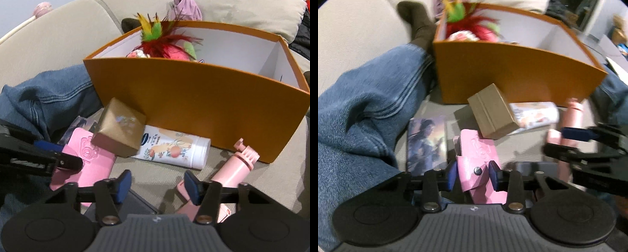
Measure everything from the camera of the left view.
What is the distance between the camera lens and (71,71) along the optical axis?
278 millimetres

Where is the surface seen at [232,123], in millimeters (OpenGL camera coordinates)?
(86, 4, -167)

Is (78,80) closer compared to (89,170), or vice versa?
(89,170)

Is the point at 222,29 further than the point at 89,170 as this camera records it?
Yes

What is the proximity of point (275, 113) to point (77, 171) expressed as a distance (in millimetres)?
243

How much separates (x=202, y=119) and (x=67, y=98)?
23.0cm

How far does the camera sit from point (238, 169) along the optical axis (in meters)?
0.15

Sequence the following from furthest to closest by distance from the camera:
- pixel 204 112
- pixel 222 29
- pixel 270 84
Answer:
pixel 222 29 → pixel 204 112 → pixel 270 84

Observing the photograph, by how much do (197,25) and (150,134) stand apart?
0.829 ft

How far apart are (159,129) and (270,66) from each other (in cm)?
27.1

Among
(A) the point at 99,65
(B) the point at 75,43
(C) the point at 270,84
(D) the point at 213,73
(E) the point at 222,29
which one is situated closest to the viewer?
(C) the point at 270,84

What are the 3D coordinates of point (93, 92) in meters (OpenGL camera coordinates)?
(-0.120, 0.066, -0.294)

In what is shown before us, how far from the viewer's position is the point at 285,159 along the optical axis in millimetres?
178

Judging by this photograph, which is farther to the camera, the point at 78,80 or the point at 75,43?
the point at 75,43

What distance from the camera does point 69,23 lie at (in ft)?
1.12

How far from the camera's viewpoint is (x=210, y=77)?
14.4cm

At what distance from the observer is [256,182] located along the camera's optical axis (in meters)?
0.17

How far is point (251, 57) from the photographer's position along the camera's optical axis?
0.27 metres

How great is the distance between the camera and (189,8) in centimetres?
47.4

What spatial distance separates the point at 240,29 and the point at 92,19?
396mm

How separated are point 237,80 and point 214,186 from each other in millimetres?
98

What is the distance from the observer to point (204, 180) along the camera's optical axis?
18.6 cm

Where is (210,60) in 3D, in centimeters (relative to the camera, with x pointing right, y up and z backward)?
(12.7, 15.3, -33.7)
